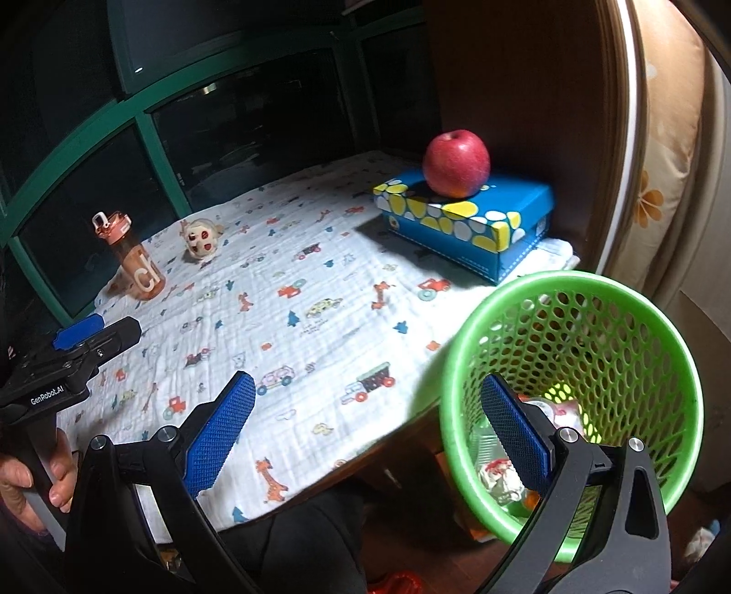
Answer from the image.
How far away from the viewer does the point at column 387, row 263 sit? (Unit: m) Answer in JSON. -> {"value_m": 0.404}
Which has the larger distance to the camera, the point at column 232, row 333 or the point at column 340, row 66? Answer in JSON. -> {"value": "point at column 340, row 66"}
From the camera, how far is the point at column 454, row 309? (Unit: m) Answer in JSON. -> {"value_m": 0.309}
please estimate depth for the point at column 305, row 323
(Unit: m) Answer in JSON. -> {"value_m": 0.355}
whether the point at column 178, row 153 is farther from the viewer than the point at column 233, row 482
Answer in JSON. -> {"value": true}
